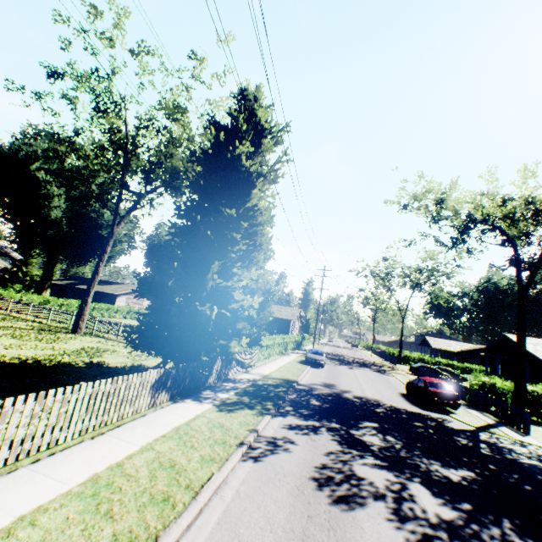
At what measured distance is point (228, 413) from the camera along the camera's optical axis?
950 cm

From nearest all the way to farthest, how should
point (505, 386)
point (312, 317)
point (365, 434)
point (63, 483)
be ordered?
point (63, 483) → point (365, 434) → point (505, 386) → point (312, 317)

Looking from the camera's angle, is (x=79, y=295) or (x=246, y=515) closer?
(x=246, y=515)

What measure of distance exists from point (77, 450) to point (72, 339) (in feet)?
51.3

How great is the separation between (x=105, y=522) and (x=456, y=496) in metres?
7.95

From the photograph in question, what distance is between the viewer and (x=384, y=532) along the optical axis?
511cm

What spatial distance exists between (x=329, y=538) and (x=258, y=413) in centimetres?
557

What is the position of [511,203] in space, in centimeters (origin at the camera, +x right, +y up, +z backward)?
(2179, 611, -2459)

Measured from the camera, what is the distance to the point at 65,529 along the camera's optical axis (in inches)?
151

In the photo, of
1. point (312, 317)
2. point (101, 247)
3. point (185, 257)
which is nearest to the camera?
point (185, 257)

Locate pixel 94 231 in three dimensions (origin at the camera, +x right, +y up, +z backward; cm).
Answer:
(-2828, 631, -4341)

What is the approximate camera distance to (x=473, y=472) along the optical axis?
8.47 metres

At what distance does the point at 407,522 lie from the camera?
5520 millimetres

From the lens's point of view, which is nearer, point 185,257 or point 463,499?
point 463,499

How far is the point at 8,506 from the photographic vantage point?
406 cm

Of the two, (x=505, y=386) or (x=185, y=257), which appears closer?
(x=185, y=257)

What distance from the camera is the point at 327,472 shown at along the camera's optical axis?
22.7ft

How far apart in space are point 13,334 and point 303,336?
123ft

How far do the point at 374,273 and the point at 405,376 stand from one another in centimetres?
2800

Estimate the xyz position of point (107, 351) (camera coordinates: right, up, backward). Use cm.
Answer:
(-968, -478, -1600)

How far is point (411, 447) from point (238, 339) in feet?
24.7

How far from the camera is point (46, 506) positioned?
4.19 m

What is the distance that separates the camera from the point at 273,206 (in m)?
13.8
